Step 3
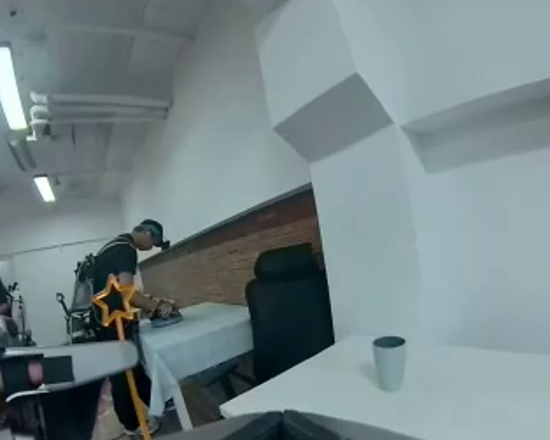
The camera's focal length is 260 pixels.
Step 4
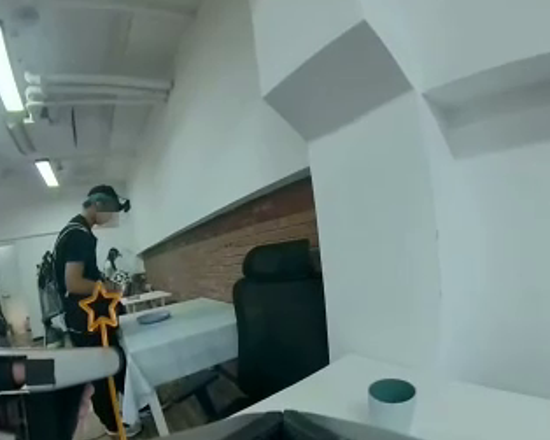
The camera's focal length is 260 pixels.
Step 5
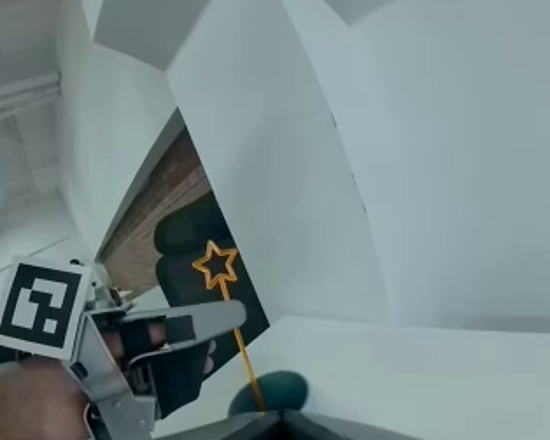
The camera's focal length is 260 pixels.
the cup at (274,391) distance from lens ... 22 centimetres
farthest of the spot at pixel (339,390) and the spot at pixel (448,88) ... the spot at pixel (448,88)
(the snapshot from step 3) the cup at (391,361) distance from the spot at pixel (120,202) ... 550 centimetres
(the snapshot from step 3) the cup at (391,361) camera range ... 49 centimetres
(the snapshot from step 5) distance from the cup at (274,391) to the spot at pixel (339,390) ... 15 centimetres
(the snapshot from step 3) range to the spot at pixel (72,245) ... 420 centimetres
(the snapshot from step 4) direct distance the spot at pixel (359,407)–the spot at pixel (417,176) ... 55 centimetres
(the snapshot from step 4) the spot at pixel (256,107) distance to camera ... 127 centimetres
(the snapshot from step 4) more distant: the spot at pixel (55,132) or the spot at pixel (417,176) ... the spot at pixel (55,132)
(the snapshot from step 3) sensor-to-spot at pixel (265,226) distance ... 170 centimetres
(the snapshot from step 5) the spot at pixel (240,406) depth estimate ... 20 centimetres
